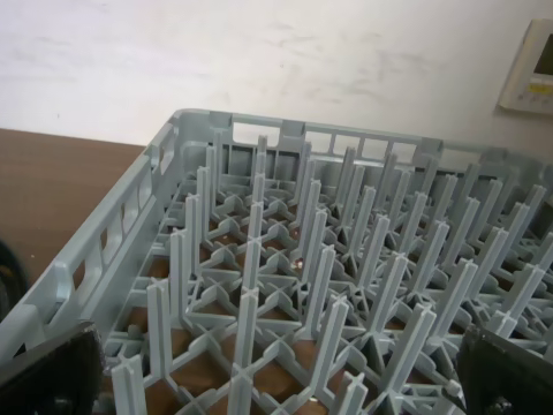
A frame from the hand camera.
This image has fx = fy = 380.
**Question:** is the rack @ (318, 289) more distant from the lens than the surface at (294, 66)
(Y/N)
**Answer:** N

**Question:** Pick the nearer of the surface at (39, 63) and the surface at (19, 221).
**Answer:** the surface at (19, 221)

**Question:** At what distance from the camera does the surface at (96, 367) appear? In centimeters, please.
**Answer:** approximately 9.3 centimetres

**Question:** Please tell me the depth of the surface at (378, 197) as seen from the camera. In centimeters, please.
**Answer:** approximately 49.8 centimetres

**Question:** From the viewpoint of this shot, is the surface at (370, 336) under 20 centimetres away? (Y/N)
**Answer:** N

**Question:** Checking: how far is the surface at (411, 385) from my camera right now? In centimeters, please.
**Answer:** approximately 26.2 centimetres

